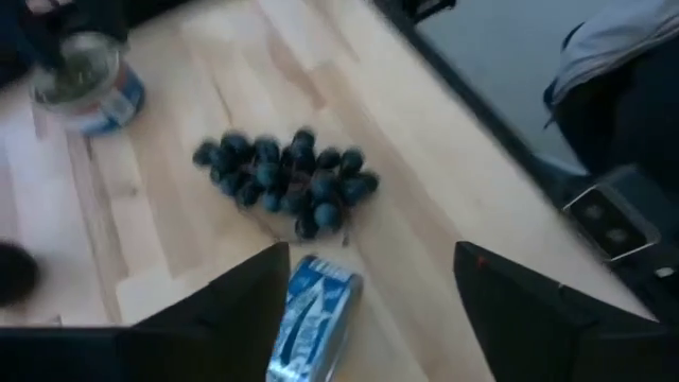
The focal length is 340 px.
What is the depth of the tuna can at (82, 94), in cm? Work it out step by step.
Actual size: about 7.4 cm
Edges: (60, 117), (120, 58)
Apparent size = sqrt((120 - 60)^2 + (117 - 58)^2) = 84 px
Distance from the camera = focal length * actual size / apparent size = 340 * 7.4 / 84 = 30.0 cm
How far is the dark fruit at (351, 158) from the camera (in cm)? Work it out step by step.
Actual size: about 2.0 cm
Edges: (351, 148), (351, 174)
Apparent size = 174 - 148 = 26 px
Distance from the camera = focal length * actual size / apparent size = 340 * 2.0 / 26 = 26.2 cm
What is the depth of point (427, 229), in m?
0.253
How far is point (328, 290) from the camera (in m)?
0.169
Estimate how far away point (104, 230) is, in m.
0.288
